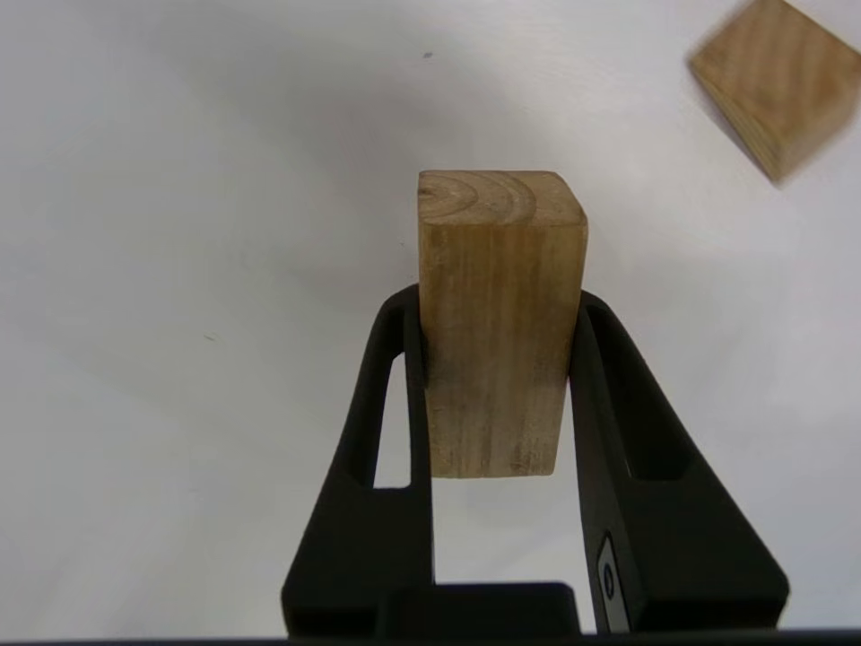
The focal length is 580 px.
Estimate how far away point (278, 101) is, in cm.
15.2
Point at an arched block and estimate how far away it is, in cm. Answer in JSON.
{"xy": [500, 324], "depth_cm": 10.7}
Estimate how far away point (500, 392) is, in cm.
11.5
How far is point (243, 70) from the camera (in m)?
0.148
